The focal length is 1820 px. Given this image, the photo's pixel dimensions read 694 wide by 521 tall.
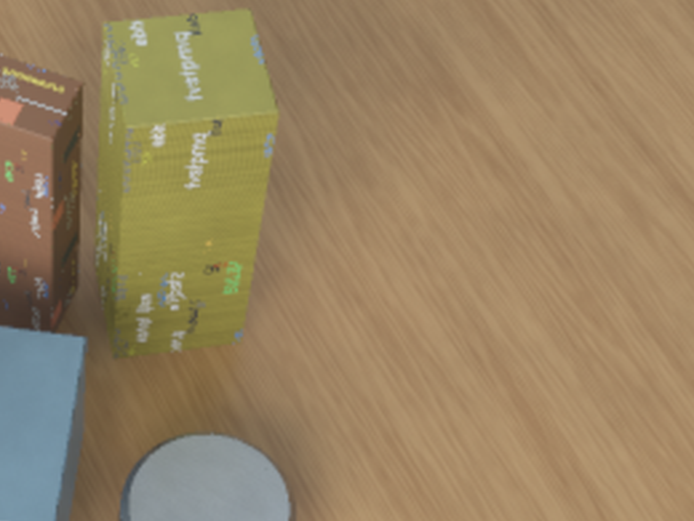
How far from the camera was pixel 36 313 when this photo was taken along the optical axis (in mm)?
927

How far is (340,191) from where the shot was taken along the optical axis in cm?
102.7

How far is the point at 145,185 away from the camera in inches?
32.50

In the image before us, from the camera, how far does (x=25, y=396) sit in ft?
2.690

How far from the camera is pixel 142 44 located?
2.677 ft

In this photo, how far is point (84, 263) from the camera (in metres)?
0.976

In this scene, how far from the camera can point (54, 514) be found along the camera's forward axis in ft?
2.587

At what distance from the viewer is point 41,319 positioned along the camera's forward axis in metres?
0.930

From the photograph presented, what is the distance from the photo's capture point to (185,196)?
2.755 ft
